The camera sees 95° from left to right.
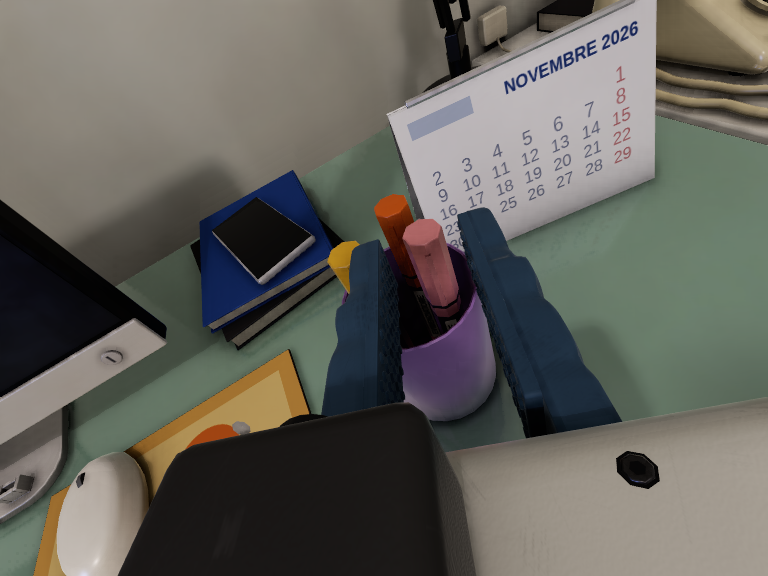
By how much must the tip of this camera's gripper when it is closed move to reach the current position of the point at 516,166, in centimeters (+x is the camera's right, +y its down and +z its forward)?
(10.6, -8.8, 15.0)

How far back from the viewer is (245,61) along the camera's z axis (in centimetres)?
51.8

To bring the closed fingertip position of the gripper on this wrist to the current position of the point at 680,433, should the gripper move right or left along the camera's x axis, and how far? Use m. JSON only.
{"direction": "right", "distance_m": 0.035}

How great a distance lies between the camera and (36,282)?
23.0cm

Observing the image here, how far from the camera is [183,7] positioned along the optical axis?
1.498ft

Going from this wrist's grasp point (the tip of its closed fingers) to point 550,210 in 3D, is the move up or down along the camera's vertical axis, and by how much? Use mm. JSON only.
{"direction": "up", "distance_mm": 58}

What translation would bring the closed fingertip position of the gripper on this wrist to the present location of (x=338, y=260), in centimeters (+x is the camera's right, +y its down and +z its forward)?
(-2.2, -0.1, 1.7)

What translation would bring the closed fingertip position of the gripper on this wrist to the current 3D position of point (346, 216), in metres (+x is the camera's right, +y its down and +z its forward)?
(-0.048, -0.076, 0.290)

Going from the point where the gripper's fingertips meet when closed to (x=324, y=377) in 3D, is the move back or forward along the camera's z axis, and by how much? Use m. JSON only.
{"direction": "forward", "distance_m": 0.156}

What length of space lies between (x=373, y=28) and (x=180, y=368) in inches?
22.47

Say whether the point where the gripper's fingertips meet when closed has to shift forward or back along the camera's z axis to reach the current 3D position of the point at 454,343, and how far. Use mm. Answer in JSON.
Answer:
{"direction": "forward", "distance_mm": 35}

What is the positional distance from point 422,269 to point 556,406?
0.099 m

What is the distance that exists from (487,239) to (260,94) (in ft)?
1.888

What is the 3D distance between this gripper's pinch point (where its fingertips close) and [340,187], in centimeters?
36.3

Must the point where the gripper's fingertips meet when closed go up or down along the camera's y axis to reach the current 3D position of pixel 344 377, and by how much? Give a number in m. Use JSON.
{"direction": "down", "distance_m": 0.032}

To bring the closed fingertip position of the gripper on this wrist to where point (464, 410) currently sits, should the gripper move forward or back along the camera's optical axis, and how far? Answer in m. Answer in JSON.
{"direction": "forward", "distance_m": 0.091}

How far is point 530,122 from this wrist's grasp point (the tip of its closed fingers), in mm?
210

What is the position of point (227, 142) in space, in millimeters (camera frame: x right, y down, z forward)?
(-255, -237, 571)

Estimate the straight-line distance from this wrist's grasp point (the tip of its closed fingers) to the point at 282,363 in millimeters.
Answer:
214

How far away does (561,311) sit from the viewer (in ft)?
0.854
